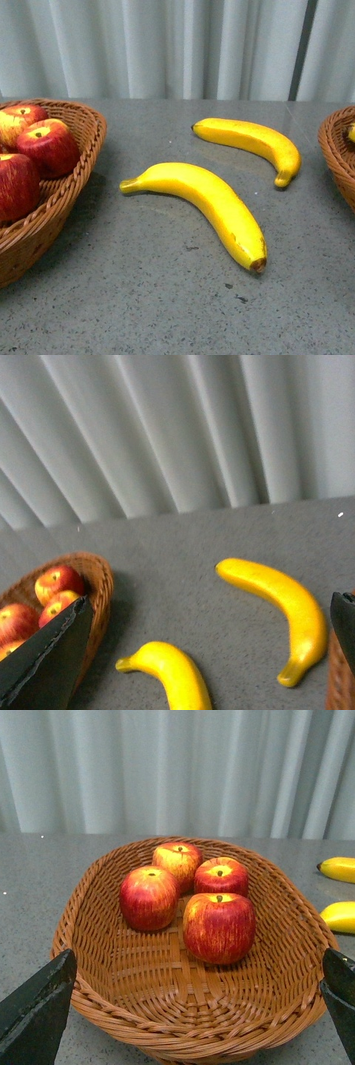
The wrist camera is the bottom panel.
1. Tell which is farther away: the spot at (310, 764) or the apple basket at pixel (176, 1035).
the spot at (310, 764)
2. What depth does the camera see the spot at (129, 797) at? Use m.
0.671 meters
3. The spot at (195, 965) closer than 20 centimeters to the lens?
no
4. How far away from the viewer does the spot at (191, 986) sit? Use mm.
270 millimeters
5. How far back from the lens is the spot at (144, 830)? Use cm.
69.5 centimeters
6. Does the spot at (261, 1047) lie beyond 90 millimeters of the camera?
yes
